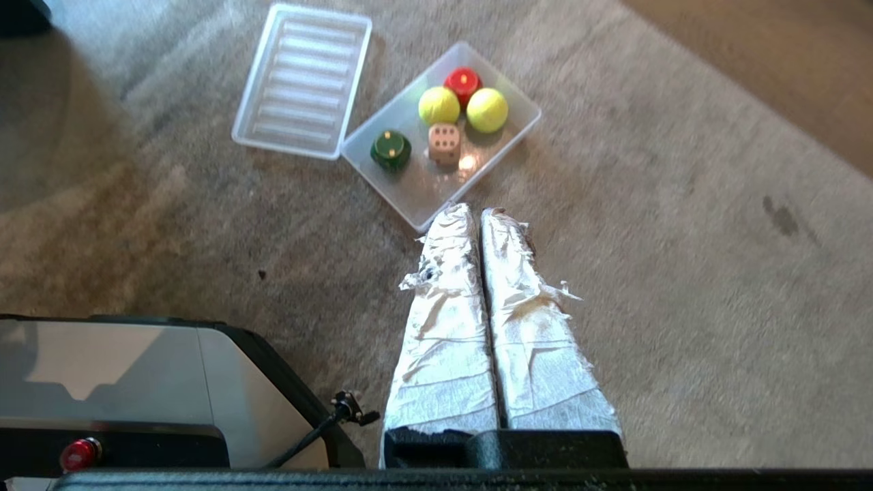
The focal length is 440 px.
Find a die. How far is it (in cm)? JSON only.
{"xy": [444, 135], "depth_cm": 67.5}
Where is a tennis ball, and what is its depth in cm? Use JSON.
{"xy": [486, 106], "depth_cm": 67.4}
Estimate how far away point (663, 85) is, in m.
0.752
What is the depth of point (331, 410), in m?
0.648
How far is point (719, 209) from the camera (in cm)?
70.8
